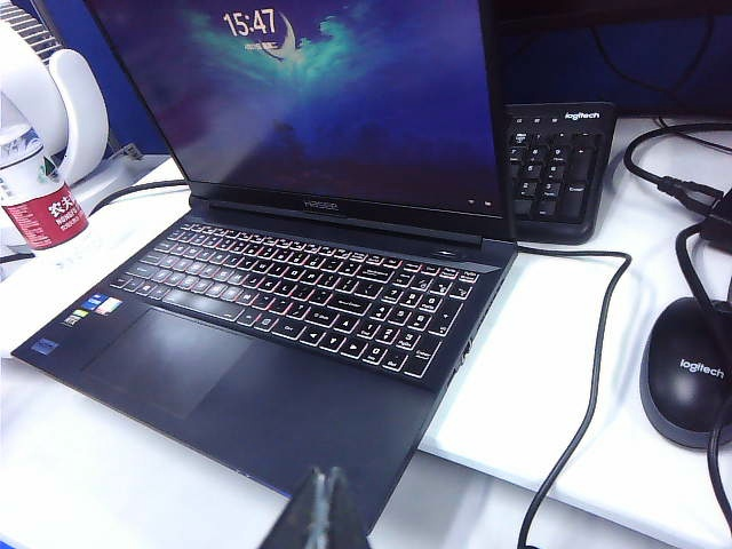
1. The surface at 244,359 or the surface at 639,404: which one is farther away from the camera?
the surface at 244,359
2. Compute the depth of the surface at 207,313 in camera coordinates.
about 427 millimetres
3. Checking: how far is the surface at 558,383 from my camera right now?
about 322 millimetres
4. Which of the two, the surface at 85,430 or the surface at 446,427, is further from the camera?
the surface at 85,430
